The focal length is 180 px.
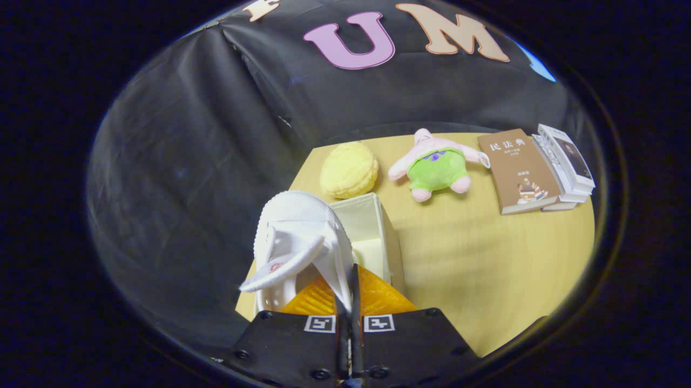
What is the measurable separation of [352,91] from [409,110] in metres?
0.25

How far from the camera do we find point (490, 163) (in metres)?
0.34

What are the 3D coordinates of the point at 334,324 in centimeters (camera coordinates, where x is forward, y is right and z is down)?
(6.1, -0.7, 6.4)

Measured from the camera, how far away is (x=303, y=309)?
7.9cm

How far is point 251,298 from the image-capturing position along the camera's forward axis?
0.38 metres

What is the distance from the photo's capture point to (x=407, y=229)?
1.201 feet

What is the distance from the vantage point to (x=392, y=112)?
63.8 cm

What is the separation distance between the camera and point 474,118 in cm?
51.4

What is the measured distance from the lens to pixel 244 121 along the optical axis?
60.3cm

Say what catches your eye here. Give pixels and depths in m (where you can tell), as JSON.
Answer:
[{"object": "wooden table", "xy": [486, 270], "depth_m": 0.240}, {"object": "open cream storage box", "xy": [378, 236]}, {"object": "white mesh shoe", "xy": [294, 227]}, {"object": "brown book", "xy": [518, 171]}, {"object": "yellow plush ball", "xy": [349, 170], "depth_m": 0.412}]

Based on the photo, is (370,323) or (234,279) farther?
(234,279)

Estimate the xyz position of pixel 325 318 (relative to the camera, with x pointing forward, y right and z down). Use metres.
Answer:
(0.066, -0.011, 0.064)

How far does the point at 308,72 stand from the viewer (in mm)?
540

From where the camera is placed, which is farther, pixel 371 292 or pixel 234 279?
pixel 234 279

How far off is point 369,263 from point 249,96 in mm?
880

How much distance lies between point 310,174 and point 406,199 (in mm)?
364

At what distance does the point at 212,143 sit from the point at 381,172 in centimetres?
66.5

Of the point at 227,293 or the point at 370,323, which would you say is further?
the point at 227,293
